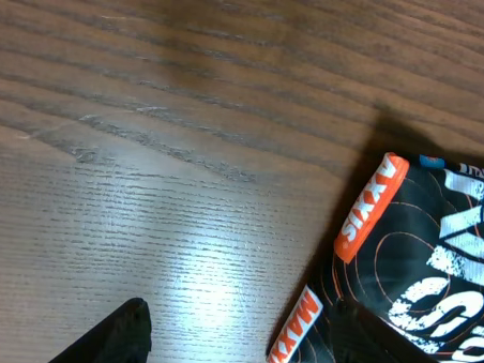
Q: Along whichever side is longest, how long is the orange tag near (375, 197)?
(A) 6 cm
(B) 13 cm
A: A
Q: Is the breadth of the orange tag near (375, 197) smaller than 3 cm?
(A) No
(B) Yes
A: B
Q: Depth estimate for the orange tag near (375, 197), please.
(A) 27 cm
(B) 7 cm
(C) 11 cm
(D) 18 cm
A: D
